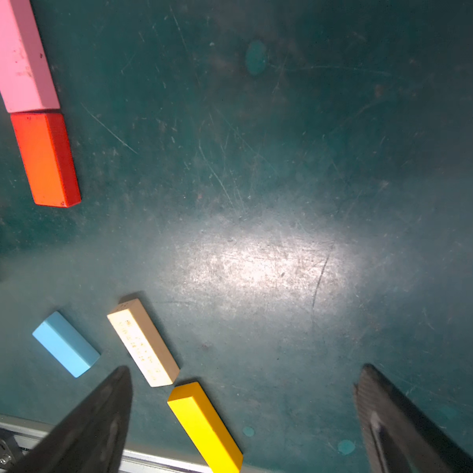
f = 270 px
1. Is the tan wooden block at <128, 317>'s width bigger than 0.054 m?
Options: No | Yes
No
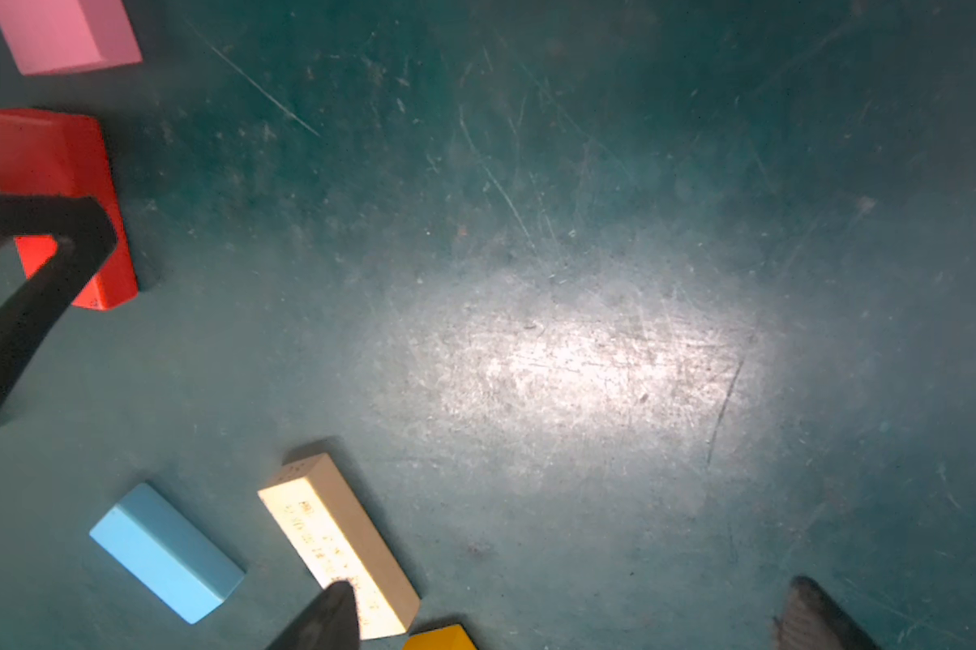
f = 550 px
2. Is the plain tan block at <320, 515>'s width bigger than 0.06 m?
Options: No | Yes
No
